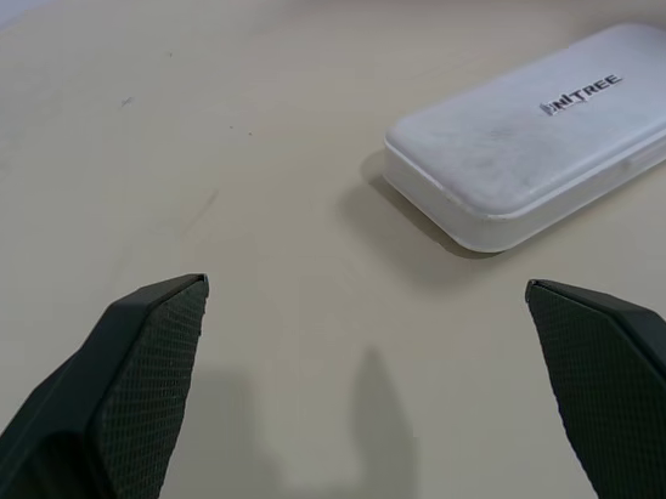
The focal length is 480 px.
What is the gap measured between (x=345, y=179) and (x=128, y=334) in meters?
0.190

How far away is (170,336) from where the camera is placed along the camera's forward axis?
81 millimetres

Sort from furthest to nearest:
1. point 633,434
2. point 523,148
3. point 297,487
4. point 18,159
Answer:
point 18,159
point 523,148
point 297,487
point 633,434

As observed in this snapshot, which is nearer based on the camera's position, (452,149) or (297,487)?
(297,487)

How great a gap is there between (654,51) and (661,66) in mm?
14

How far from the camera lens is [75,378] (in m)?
0.063

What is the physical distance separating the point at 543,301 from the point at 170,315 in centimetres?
7.2

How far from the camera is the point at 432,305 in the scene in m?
0.191

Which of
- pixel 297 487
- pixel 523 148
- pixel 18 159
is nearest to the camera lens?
pixel 297 487

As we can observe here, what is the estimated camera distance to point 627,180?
21.9cm

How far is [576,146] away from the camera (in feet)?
0.669

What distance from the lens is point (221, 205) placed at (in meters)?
0.249

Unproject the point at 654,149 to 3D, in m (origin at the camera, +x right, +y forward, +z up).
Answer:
(0.144, 0.213, 0.045)

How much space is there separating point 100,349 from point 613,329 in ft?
0.249

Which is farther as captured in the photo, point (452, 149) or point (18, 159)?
point (18, 159)

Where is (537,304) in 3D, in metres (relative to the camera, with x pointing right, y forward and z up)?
(0.043, 0.100, -0.012)

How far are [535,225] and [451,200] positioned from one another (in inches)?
1.45

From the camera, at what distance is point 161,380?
7.5 cm

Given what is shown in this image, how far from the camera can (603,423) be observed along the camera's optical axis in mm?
75

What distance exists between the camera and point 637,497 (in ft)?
0.217

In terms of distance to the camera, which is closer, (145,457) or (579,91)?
(145,457)

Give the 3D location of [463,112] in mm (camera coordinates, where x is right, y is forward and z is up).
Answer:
(62, 228, 65)

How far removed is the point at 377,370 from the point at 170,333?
11.1 cm
